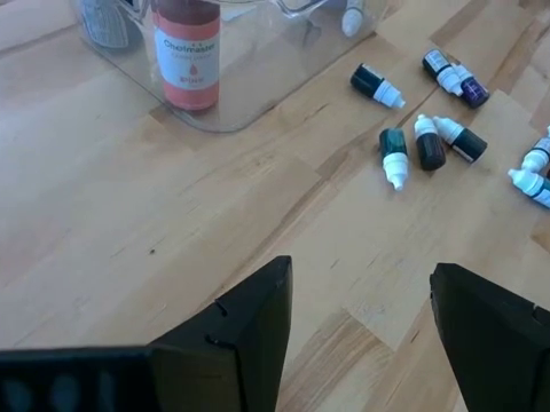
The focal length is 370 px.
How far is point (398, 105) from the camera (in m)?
0.303
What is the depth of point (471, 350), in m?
0.083
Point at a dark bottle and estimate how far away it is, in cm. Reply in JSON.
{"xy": [432, 153], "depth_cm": 27.7}
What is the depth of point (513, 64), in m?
0.396
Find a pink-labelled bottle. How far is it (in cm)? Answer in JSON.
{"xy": [185, 17], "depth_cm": 19.4}
